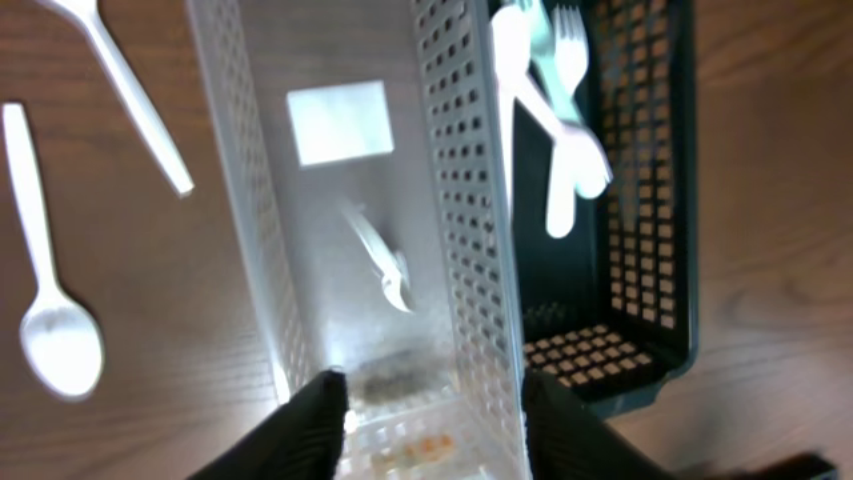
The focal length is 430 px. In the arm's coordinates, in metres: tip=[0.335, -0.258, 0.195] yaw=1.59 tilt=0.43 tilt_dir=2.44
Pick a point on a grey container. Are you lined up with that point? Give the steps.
Grey container: pixel (280, 47)
Spot straight below the gripper: (339, 251)
Gap right in the image: about -0.034 m
Gap up in the image: about 0.126 m
Image right, in the arm's axes = (cos(yaw), sin(yaw)) = (cos(1.59), sin(1.59)) = (-0.019, 1.000)
Image up, in the arm's axes = (-sin(yaw), cos(yaw)) = (-1.000, -0.019)
Move = gap right * image right + gap up * image up = -0.034 * (-0.019, 1.000) + 0.126 * (-1.000, -0.019) = (-0.125, -0.036) m
Target = tip + move = (0.335, -0.258) + (-0.125, -0.036) = (0.210, -0.294) m
Length of the move = sqrt((-0.125)^2 + (-0.036)^2) = 0.130 m
Lined up (within 0.02 m)? 0.130 >= 0.02, so no
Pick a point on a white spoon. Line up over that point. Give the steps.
White spoon: pixel (60, 334)
Spot straight below the gripper: (339, 251)
Gap right in the image: about -0.158 m
Gap up in the image: about -0.041 m
Image right, in the arm's axes = (cos(yaw), sin(yaw)) = (cos(1.59), sin(1.59)) = (-0.019, 1.000)
Image up, in the arm's axes = (-sin(yaw), cos(yaw)) = (-1.000, -0.019)
Move = gap right * image right + gap up * image up = -0.158 * (-0.019, 1.000) + (-0.041) * (-1.000, -0.019) = (0.044, -0.157) m
Target = tip + move = (0.335, -0.258) + (0.044, -0.157) = (0.379, -0.415) m
Length of the move = sqrt(0.044^2 + (-0.157)^2) = 0.163 m
Lined up to begin with (within 0.02 m)? 0.163 >= 0.02, so no
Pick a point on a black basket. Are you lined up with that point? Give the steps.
Black basket: pixel (608, 278)
Spot straight below the gripper: (339, 251)
Gap right in the image: about 0.198 m
Gap up in the image: about -0.024 m
Image right, in the arm's axes = (cos(yaw), sin(yaw)) = (cos(1.59), sin(1.59)) = (-0.019, 1.000)
Image up, in the arm's axes = (-sin(yaw), cos(yaw)) = (-1.000, -0.019)
Move = gap right * image right + gap up * image up = 0.198 * (-0.019, 1.000) + (-0.024) * (-1.000, -0.019) = (0.020, 0.198) m
Target = tip + move = (0.335, -0.258) + (0.020, 0.198) = (0.355, -0.060) m
Length of the move = sqrt(0.020^2 + 0.198^2) = 0.199 m
Lined up (within 0.02 m)? 0.199 >= 0.02, so no
